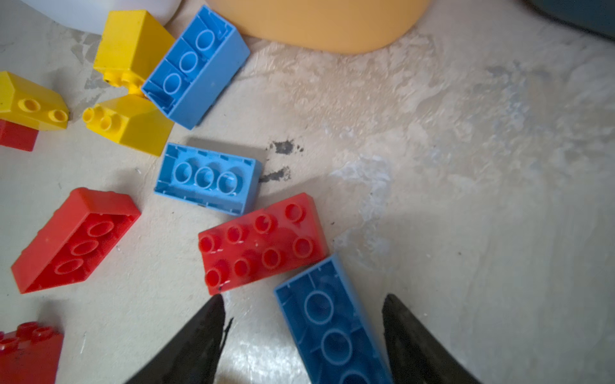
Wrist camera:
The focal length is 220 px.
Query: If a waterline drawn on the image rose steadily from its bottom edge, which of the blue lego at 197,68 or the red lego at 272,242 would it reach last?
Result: The blue lego
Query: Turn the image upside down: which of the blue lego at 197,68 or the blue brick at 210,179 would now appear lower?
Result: The blue lego
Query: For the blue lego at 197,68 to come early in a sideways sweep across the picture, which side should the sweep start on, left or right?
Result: Left
